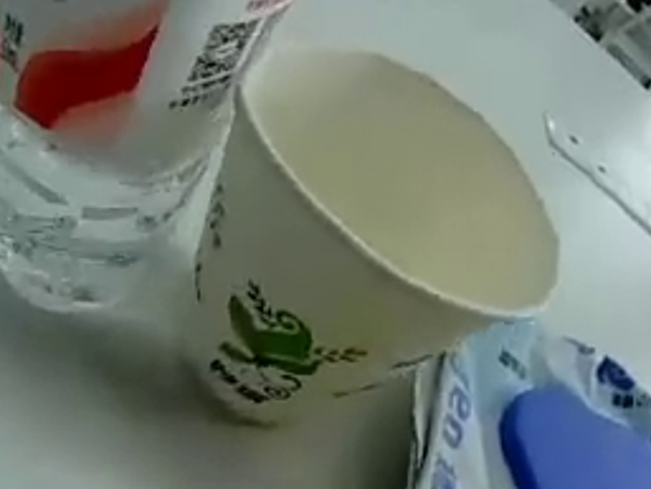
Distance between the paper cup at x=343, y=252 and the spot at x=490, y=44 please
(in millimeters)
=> roughly 426 mm
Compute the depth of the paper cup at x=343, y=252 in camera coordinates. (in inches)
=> The paper cup at x=343, y=252 sits about 3.2 in away.
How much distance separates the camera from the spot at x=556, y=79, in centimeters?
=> About 49.2 cm.
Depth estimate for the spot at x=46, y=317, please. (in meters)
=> The camera is 0.128 m from the spot at x=46, y=317.
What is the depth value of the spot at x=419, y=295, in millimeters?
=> It's roughly 82 mm from the lens.
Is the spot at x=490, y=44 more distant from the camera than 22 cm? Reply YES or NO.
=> YES
